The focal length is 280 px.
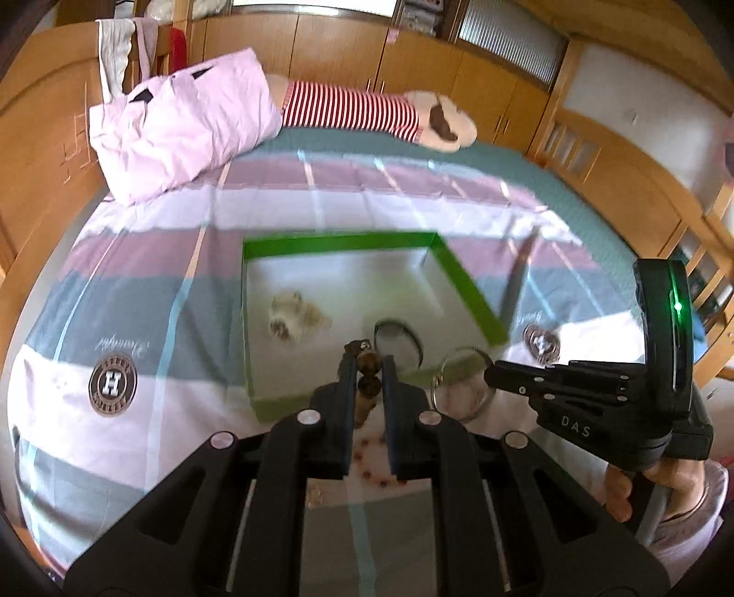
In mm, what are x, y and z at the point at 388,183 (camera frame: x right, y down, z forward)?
(53, -265, 651)

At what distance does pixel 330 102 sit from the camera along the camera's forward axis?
84.2 cm

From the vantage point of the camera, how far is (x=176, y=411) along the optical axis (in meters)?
0.230

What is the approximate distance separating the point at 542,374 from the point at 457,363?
105mm

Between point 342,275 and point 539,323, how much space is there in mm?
345

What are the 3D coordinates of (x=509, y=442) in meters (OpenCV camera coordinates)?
(0.040, 0.042, 0.063)

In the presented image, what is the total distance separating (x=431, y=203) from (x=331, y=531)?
0.639 metres

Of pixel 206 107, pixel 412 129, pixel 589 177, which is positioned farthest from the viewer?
pixel 589 177

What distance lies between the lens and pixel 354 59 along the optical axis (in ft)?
2.951

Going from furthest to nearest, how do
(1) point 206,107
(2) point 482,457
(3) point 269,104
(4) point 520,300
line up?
1. (3) point 269,104
2. (1) point 206,107
3. (4) point 520,300
4. (2) point 482,457

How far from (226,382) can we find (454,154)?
106.0cm

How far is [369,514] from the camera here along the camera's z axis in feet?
0.681

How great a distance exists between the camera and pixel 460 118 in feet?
3.190

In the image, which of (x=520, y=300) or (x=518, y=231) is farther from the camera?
(x=518, y=231)

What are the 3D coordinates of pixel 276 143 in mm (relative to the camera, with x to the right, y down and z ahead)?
(-266, -441, 725)

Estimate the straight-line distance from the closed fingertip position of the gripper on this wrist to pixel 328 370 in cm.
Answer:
18.8

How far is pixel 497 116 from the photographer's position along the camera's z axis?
4.001 ft

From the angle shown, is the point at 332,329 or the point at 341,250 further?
the point at 341,250

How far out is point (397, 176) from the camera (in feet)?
2.273

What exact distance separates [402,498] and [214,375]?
236 millimetres

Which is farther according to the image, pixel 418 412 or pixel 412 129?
pixel 412 129

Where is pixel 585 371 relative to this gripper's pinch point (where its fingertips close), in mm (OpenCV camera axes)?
(166, 25, 30)

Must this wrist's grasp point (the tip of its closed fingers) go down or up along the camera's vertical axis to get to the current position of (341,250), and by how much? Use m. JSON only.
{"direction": "up", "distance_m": 0.092}

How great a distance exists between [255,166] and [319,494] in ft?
2.216

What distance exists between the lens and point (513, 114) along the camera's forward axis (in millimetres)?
1208

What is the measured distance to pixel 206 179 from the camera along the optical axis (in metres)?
0.526

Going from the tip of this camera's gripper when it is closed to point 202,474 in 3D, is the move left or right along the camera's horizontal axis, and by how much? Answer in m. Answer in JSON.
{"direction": "left", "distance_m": 0.041}
